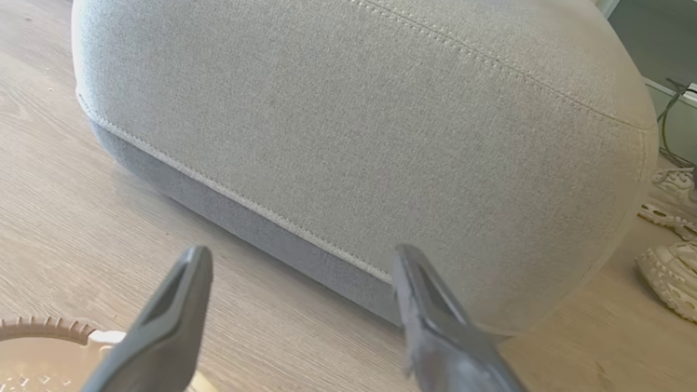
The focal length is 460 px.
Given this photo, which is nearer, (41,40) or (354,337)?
(354,337)

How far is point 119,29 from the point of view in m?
0.421

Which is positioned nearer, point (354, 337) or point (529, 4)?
point (529, 4)

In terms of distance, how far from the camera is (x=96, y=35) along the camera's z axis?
43.6cm

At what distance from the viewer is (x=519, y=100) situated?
355 millimetres

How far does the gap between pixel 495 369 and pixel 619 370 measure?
72.8 cm

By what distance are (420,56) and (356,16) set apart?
61mm

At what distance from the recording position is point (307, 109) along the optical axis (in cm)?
39.8

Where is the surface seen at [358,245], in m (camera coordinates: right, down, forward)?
(0.008, 0.049, 0.445)

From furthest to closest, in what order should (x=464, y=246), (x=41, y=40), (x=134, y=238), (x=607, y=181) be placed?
1. (x=41, y=40)
2. (x=134, y=238)
3. (x=464, y=246)
4. (x=607, y=181)

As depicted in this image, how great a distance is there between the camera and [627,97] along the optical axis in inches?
14.80

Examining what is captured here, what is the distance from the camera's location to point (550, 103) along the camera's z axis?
0.355 metres

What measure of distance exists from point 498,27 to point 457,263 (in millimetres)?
202

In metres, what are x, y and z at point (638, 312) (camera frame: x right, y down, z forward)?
(0.495, 0.200, 0.802)

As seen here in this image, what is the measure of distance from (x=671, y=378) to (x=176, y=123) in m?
0.779

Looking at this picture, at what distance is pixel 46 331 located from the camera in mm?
260

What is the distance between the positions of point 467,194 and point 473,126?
0.187ft

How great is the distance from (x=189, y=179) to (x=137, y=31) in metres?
0.157

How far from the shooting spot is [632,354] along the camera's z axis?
703 mm

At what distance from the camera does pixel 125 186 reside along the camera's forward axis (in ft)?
1.934

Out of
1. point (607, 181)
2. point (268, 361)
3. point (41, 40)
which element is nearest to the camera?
point (607, 181)

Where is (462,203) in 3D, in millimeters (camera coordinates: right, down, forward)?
(94, 7, 389)

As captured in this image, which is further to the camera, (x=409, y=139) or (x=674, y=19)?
(x=674, y=19)
